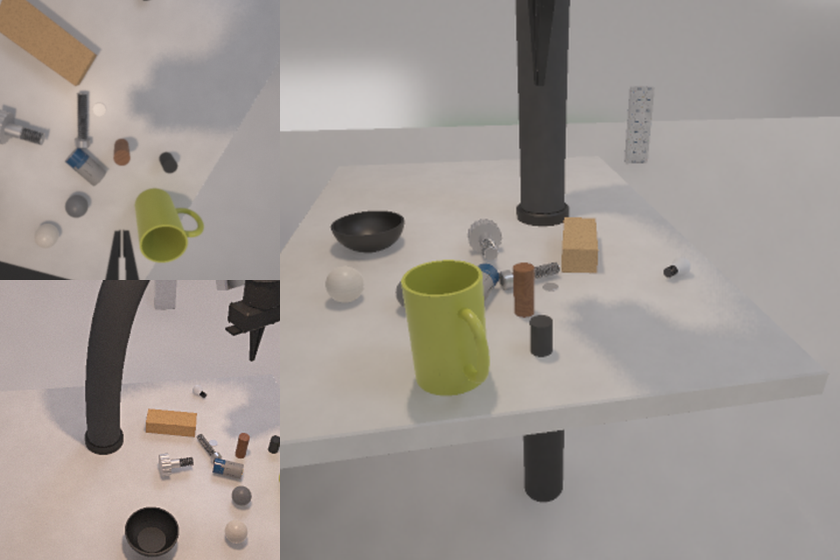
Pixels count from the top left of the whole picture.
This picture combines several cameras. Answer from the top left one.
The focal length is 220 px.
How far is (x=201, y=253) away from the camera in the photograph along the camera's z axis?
4.236ft

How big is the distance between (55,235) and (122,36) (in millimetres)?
338

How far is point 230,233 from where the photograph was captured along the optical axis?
126.6cm

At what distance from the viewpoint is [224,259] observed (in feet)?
4.330

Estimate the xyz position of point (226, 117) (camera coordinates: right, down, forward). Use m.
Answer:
(0.134, -0.033, 0.372)

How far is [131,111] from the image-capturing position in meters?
0.355

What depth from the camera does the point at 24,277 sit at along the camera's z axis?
0.627 m

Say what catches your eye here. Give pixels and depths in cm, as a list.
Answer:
- mug [162,238]: 36.0 cm
- ball [76,206]: 35.2 cm
- bolt [81,122]: 33.4 cm
- coin [99,109]: 34.7 cm
- battery [85,167]: 33.9 cm
- cylinder [121,152]: 31.0 cm

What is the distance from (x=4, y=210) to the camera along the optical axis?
15.02 inches

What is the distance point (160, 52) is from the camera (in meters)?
0.337

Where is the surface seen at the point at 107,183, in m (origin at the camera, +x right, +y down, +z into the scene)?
(-0.059, 0.078, 0.385)

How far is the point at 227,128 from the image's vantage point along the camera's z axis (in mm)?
377
